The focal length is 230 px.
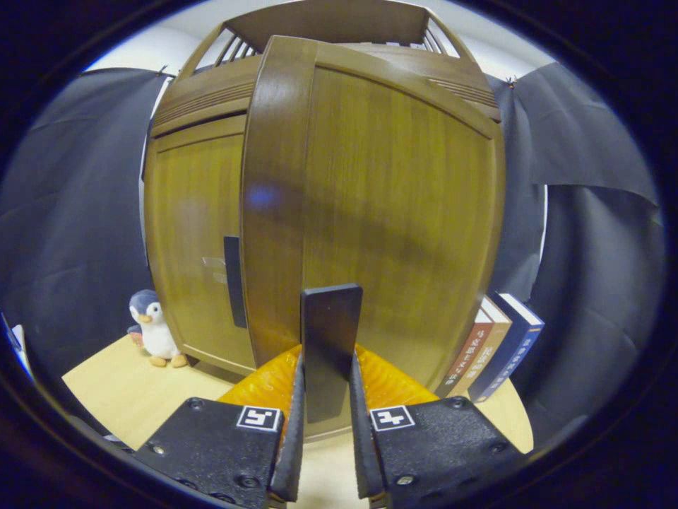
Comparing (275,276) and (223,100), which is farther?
(223,100)

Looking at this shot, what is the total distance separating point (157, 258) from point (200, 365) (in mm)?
383

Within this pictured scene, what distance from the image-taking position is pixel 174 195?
290 millimetres

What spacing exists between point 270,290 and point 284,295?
1.1 cm

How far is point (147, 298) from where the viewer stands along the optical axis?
385 millimetres

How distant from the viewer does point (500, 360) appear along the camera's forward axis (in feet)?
1.208

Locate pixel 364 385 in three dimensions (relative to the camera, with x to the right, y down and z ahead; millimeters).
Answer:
(14, 75, 97)

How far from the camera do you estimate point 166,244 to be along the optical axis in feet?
1.036

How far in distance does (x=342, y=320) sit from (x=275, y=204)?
8.9 centimetres

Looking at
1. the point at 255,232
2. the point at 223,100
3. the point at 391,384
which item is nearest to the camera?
the point at 391,384

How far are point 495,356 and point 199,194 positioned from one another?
709mm

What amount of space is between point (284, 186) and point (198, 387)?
1.973 ft

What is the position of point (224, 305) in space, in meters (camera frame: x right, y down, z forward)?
(-0.194, 0.099, 0.341)

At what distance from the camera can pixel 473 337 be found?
13.92 inches

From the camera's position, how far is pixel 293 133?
0.408ft

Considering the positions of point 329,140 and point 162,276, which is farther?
point 162,276

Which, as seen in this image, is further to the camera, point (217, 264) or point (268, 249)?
point (217, 264)

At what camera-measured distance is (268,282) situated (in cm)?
14.5

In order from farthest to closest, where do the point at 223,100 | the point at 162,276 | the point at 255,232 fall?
the point at 162,276, the point at 223,100, the point at 255,232

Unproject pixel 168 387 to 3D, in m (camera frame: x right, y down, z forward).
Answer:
(-0.441, 0.392, 0.361)

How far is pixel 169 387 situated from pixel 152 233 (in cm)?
45.2

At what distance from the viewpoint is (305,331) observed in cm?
11.2

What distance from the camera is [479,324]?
1.132ft
